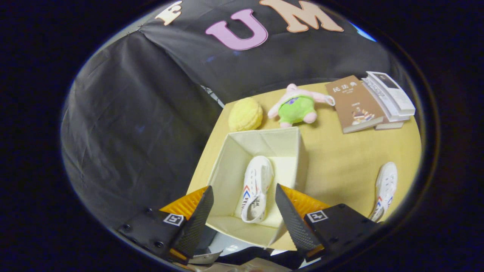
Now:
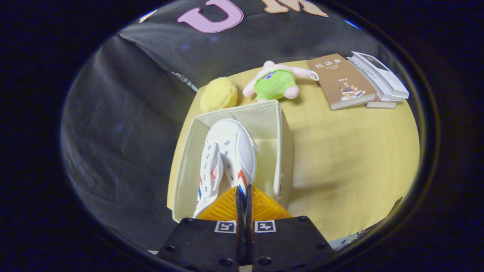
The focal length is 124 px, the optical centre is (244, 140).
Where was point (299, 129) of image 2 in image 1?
[314, 150]
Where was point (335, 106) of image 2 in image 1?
[347, 130]
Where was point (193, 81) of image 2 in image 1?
[220, 96]
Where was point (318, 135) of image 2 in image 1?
[330, 156]
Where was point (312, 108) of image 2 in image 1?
[327, 131]
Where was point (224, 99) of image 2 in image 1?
[251, 119]
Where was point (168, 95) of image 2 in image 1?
[196, 107]
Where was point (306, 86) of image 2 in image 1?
[323, 110]
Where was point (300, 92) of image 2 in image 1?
[317, 117]
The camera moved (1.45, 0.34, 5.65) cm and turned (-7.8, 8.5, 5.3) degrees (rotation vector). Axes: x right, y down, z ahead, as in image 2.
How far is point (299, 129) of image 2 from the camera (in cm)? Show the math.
Same point in image 1: (314, 150)
Lens distortion: too large to triangulate
Depth ≈ 32.3 cm
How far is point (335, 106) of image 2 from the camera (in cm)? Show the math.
Same point in image 1: (347, 130)
Lens distortion: too large to triangulate
Depth ≈ 26.9 cm
